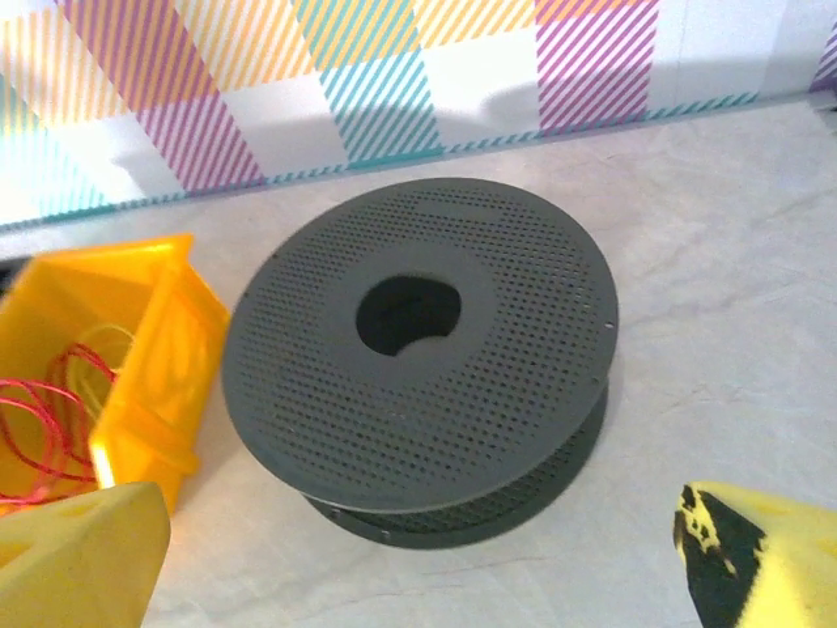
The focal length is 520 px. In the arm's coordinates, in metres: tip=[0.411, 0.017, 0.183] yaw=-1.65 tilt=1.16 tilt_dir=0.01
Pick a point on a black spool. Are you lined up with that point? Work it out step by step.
Black spool: at (523, 353)
Spot straight below the gripper: below the picture
Gap right in the picture: about 0.027 m
Gap up in the picture: about 0.100 m
Picture right, in the arm's axes = (cos(yaw), sin(yaw)) = (cos(-1.65), sin(-1.65)) = (-0.079, -0.997)
Picture up, in the arm's axes = (-sin(yaw), cos(yaw)) = (0.997, -0.079)
Move = gap right * picture right + gap up * picture up = 0.027 * (-0.079, -0.997) + 0.100 * (0.997, -0.079) = (0.098, -0.035) m
Goal = tip + move = (0.411, 0.017) + (0.098, -0.035) = (0.509, -0.018) m
Length of the move = sqrt(0.098^2 + (-0.035)^2) = 0.104 m
Lined up (within 0.02 m)? 0.104 >= 0.02, so no
